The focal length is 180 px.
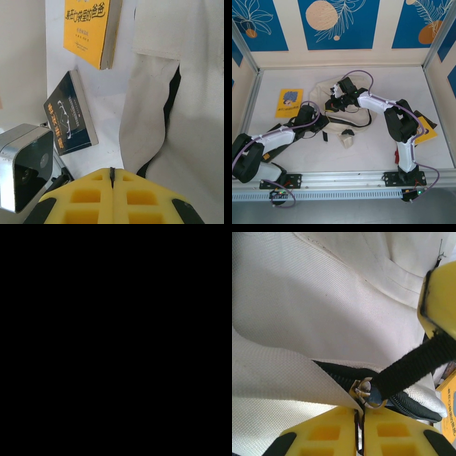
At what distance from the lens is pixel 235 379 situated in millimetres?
73

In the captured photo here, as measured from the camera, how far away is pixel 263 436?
114 mm

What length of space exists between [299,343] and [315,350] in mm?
15

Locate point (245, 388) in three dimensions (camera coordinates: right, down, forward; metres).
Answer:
(-0.038, 0.017, 0.073)

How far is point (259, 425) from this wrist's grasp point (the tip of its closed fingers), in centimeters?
6.3

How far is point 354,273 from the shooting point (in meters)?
0.164

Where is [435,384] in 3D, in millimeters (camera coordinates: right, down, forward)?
(198, 88, 384)

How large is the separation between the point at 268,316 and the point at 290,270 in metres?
0.033

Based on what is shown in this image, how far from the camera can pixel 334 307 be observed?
0.151 metres

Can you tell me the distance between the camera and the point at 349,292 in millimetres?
161

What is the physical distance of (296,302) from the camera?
5.07 inches

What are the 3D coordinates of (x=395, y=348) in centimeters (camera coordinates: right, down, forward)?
(6.5, 0.6, 22.7)

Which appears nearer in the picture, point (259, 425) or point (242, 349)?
point (242, 349)

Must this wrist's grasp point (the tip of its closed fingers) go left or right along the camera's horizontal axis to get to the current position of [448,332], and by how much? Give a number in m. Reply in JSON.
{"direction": "right", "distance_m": 0.022}

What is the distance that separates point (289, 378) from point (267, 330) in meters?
0.054

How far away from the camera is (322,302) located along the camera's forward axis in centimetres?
14.2

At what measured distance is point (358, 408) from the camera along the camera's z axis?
8.0 cm

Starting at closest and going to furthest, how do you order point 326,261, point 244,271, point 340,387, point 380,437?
point 380,437 → point 340,387 → point 244,271 → point 326,261

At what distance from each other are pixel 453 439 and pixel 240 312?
20.00 inches

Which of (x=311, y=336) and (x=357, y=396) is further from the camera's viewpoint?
(x=311, y=336)

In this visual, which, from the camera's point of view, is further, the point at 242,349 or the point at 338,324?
the point at 338,324

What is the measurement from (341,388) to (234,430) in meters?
0.069

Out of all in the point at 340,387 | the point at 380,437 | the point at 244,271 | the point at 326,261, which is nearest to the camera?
the point at 380,437

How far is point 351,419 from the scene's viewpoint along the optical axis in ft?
0.237

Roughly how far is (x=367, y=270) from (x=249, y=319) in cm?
11.3

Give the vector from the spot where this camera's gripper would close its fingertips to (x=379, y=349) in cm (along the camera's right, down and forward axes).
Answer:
(3.1, -2.9, 10.8)

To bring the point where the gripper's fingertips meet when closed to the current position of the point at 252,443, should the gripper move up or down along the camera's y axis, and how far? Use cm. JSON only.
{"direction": "down", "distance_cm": 2.4}
